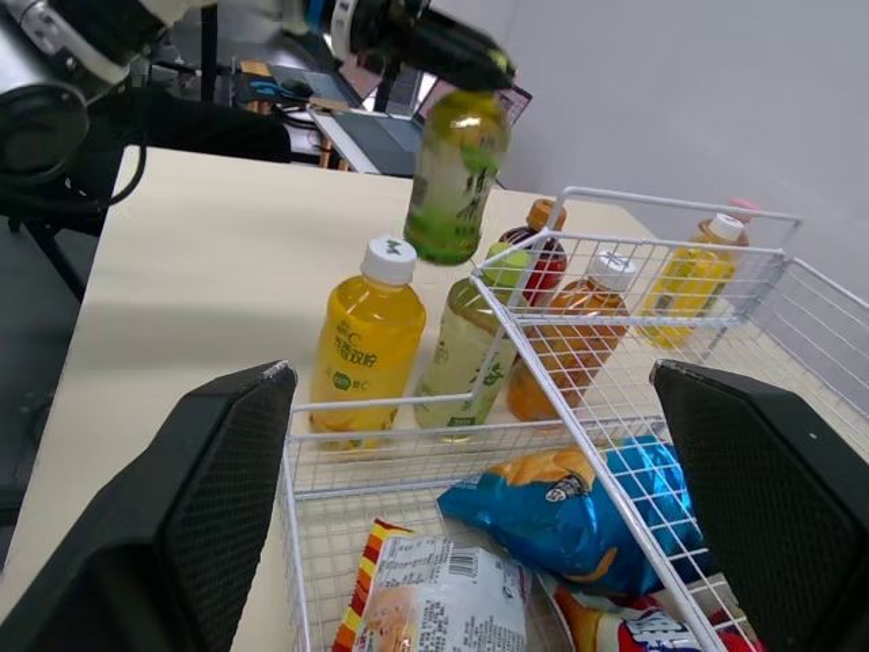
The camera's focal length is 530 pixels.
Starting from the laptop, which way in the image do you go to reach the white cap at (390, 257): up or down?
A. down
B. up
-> A. down
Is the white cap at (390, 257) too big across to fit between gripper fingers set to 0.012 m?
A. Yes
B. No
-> A. Yes
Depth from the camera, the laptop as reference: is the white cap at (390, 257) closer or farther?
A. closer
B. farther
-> A. closer
